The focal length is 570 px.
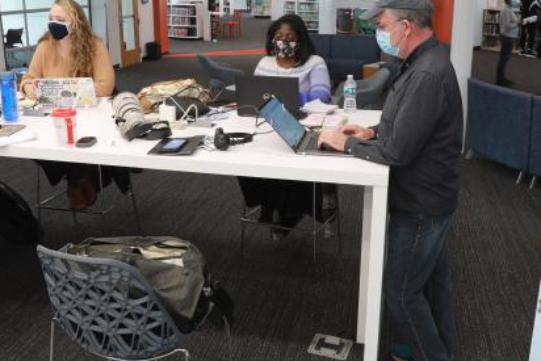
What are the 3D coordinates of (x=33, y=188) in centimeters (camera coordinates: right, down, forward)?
(-210, 6, 515)

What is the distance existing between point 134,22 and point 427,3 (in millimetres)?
11401

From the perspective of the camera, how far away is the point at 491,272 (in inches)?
145

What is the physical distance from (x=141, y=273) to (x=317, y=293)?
1769 mm

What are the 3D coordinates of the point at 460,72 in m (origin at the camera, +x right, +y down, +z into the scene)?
(2.08, -1.19, 6.18)

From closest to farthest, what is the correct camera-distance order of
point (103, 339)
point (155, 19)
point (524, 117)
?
point (103, 339) → point (524, 117) → point (155, 19)

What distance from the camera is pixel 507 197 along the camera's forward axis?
4949 millimetres

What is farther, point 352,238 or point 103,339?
point 352,238

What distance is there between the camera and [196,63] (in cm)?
1276

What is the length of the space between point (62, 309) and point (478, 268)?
2762 mm

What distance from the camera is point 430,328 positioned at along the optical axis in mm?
2487

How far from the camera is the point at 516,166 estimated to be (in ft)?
16.9

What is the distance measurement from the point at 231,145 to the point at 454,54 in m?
4.55

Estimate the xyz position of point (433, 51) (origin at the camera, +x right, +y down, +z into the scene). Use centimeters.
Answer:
(62, -49, 214)

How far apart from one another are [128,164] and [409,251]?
4.14 feet

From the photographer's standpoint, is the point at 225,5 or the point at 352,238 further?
the point at 225,5

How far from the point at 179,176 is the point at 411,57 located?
3552 mm

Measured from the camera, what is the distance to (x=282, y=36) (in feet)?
13.5

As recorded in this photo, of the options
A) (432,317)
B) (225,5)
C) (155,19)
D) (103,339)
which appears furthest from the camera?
(225,5)

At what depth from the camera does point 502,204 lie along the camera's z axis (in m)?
4.80

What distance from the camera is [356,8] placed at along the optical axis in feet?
46.9

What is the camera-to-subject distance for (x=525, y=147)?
16.5 feet
